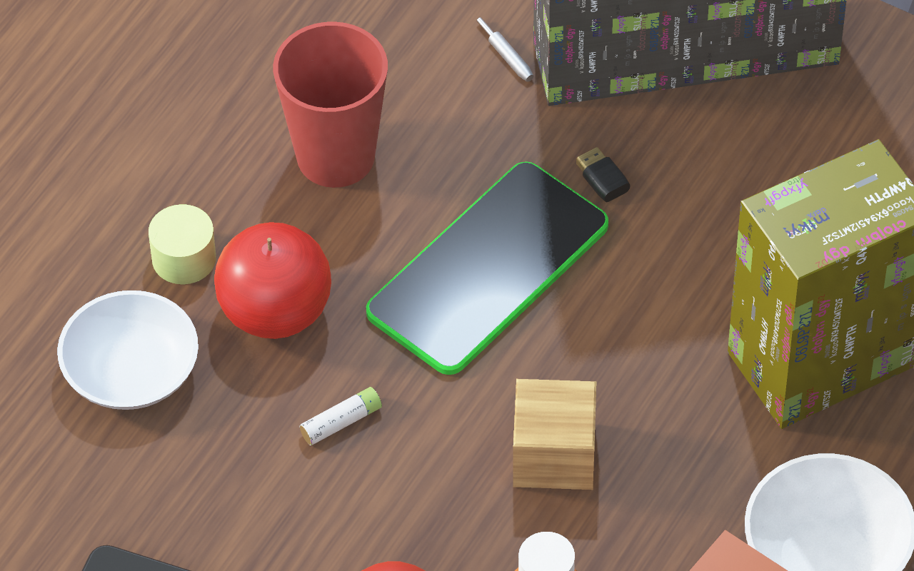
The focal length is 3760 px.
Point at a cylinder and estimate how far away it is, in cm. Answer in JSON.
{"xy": [182, 244], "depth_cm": 230.6}
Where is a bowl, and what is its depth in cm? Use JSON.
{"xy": [128, 349], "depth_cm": 229.2}
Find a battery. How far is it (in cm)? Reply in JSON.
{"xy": [340, 415], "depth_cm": 225.2}
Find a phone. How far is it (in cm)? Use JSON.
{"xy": [487, 268], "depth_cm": 231.9}
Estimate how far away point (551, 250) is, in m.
2.326
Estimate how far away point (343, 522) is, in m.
2.224
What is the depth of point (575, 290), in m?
2.319
